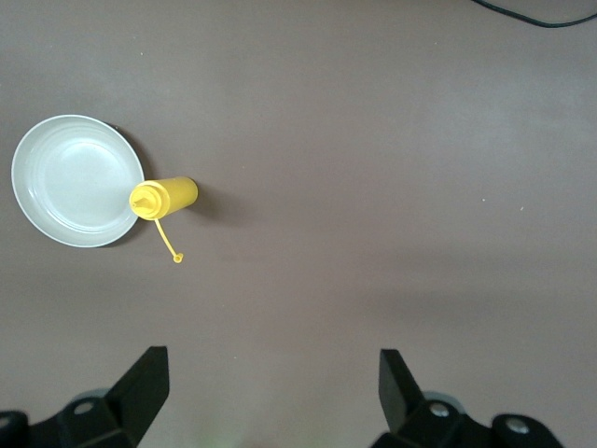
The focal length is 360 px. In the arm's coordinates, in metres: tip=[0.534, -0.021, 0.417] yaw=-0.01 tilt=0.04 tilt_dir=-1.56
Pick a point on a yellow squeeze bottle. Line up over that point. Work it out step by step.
Yellow squeeze bottle: pixel (154, 200)
Going straight down, the gripper lands at: (291, 221)
Offset right in the picture ~ -0.156 m
Offset up in the picture ~ 0.050 m
Picture right, in the arm's axes = (cos(yaw), sin(yaw)) = (cos(-0.01), sin(-0.01)) = (1.000, -0.010)
Picture up, in the arm's axes = (-sin(yaw), cos(yaw)) = (0.010, 1.000)
Move = offset right * picture right + offset up * picture up = -0.156 * (1.000, -0.010) + 0.050 * (0.010, 1.000) = (-0.155, 0.052) m
New position = tip + move = (0.534, -0.021) + (-0.155, 0.052) = (0.379, 0.031) m
Distance to move = sqrt((-0.155)**2 + 0.052**2) = 0.163 m
Lined up already (within 0.02 m)? 0.163 >= 0.02, so no
